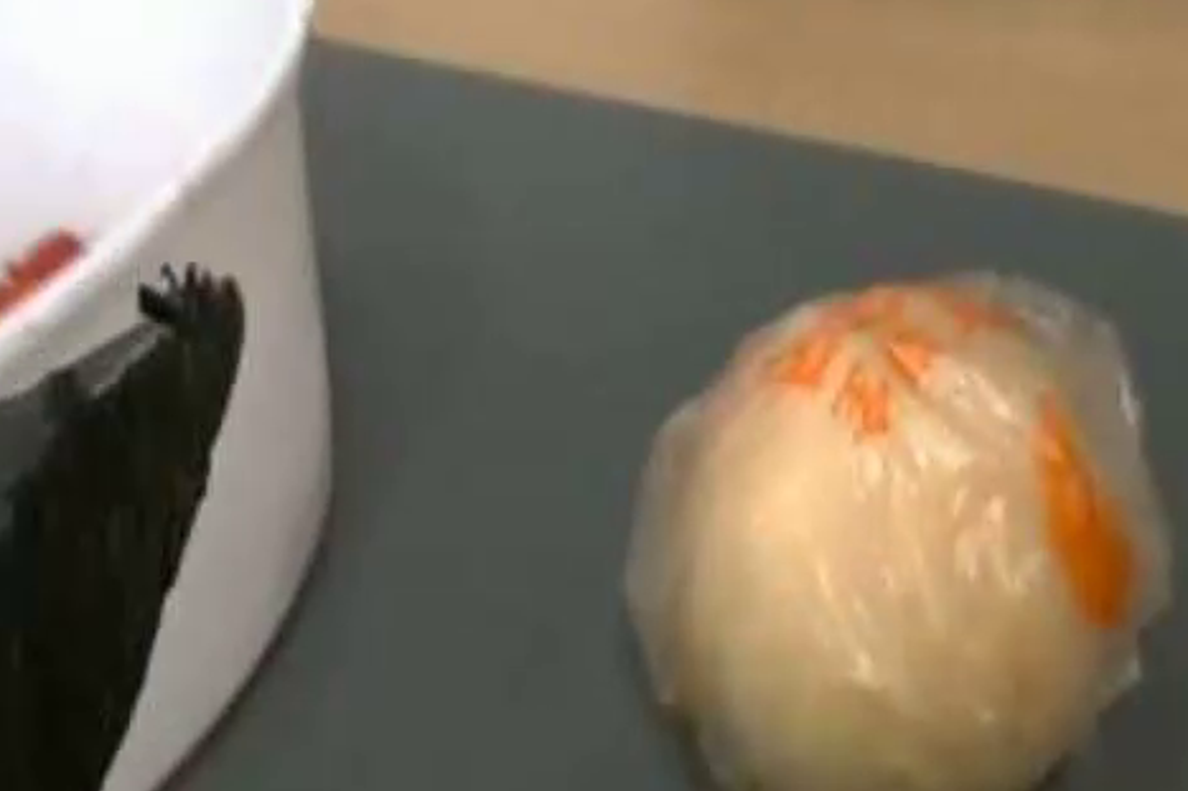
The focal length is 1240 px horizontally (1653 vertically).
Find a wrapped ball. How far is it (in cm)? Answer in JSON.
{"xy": [906, 591], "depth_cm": 19.8}
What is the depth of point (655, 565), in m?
0.228
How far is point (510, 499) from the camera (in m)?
0.300
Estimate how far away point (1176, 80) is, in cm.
39.3
